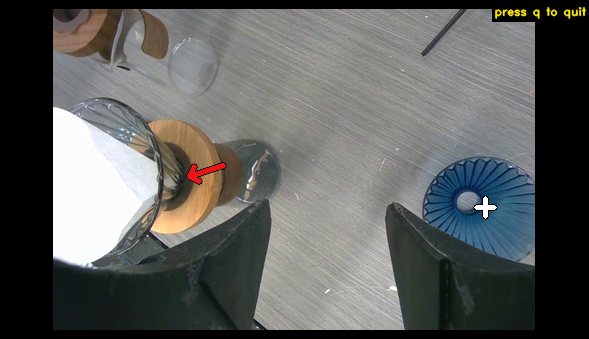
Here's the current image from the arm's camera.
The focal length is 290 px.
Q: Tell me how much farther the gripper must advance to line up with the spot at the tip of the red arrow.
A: 7.2 centimeters
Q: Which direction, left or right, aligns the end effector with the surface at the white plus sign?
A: right
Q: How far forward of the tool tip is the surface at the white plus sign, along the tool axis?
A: 8.5 centimeters
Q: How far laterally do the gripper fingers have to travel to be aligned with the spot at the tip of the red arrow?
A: left: 11.8 centimeters
